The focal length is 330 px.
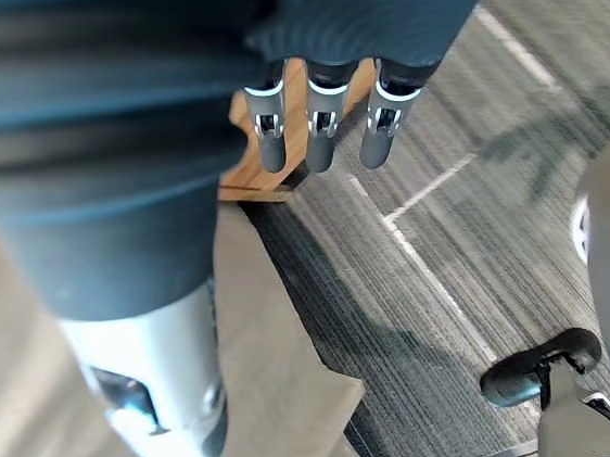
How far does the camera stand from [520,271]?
575mm

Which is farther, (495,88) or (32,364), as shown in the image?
(495,88)

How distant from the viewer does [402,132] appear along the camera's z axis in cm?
64.0

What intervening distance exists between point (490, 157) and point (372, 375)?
48.0 cm

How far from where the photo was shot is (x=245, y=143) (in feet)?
0.21

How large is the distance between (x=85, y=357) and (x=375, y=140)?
0.15 meters

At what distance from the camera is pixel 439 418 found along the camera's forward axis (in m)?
0.63

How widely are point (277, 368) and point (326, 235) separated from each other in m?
0.33

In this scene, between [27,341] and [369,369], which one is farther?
[369,369]

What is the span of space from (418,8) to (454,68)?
65.1cm

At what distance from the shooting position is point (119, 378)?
6.8 cm

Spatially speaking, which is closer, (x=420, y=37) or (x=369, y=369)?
(x=420, y=37)

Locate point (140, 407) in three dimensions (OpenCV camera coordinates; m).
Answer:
(-0.037, 0.041, 0.072)

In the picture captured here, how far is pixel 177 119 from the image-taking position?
5.4 centimetres

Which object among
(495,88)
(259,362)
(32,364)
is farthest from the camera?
(495,88)

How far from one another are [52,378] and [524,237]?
0.67 meters

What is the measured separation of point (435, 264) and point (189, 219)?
63.6 cm

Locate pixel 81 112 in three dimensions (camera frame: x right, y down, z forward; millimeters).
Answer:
(-31, -16, 46)

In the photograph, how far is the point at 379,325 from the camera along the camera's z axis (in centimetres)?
67.4

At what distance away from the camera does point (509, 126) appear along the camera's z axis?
1.922 feet

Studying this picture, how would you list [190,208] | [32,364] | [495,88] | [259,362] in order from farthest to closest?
[495,88], [259,362], [32,364], [190,208]

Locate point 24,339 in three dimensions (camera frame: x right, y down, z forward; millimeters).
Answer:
(-225, 89, 253)

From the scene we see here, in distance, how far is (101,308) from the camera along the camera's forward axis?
0.06 metres
